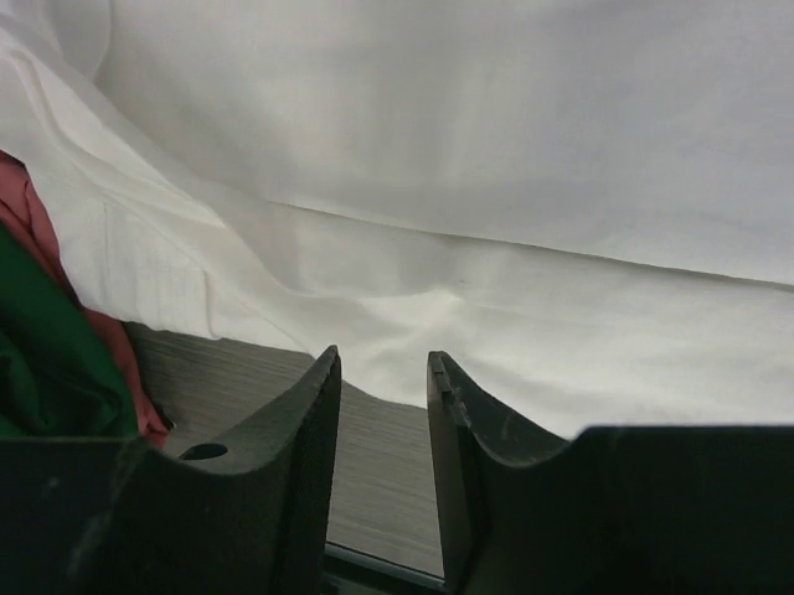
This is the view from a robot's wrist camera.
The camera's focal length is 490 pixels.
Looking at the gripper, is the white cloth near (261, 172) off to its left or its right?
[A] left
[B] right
A
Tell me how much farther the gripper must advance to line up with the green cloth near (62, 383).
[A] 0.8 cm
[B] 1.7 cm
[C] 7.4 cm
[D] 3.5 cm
D
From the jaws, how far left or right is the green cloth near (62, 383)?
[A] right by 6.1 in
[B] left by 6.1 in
B
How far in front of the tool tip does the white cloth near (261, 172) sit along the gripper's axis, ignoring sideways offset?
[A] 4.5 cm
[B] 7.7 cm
B
